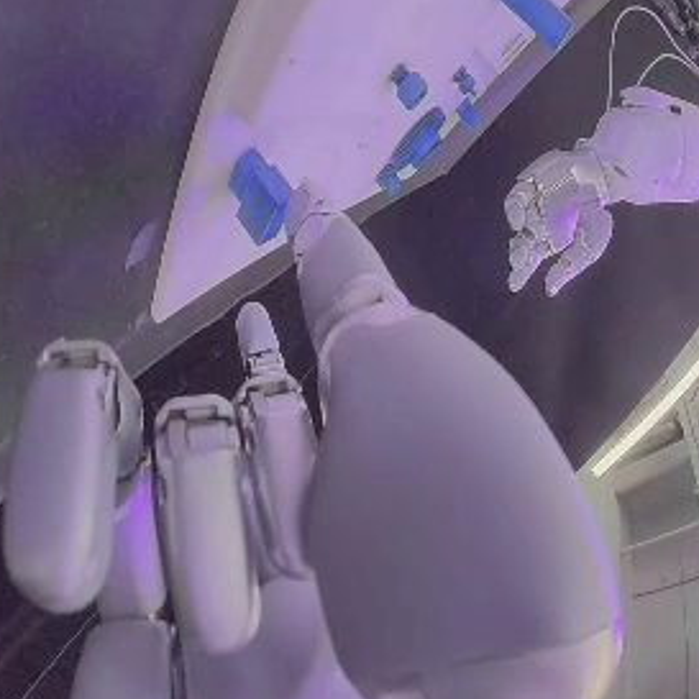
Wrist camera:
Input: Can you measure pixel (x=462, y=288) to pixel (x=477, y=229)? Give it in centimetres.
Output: approximately 16.9 cm
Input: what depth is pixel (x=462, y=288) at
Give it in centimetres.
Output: approximately 113.7 cm
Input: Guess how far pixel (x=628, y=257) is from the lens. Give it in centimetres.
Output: approximately 98.8 cm
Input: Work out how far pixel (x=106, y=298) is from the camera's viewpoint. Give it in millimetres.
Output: approximately 126 mm
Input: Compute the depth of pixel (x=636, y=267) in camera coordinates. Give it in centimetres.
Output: approximately 98.8 cm
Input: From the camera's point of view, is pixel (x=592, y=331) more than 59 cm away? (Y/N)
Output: Y
